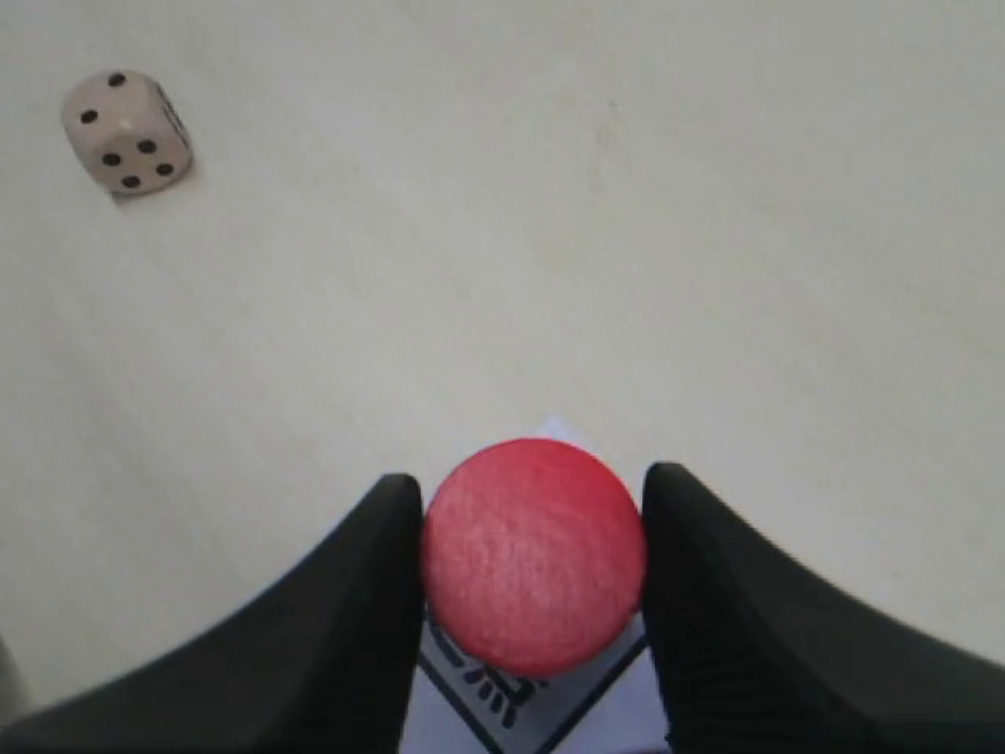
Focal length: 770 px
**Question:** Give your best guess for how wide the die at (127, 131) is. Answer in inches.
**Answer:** 1.3 in.

